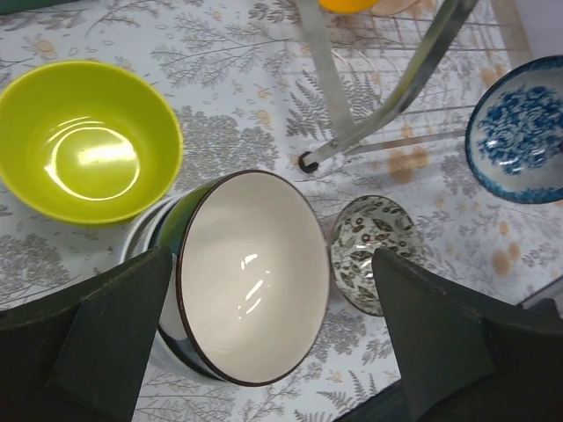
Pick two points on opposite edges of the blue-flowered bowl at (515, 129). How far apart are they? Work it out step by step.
True size ≈ 10.9 cm
Edge pixels: (514, 69), (514, 200)
Size in pixels = 200 - 69 = 131 px
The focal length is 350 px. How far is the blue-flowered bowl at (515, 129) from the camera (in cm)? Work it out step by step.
Depth = focal length * true size / size in pixels = 350 * 10.9 / 131 = 29.1 cm
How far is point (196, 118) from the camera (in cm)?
33.7
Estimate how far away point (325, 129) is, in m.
0.402
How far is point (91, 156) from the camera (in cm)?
25.7
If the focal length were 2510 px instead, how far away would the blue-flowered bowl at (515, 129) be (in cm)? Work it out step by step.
Depth = focal length * true size / size in pixels = 2510 * 10.9 / 131 = 208.8 cm
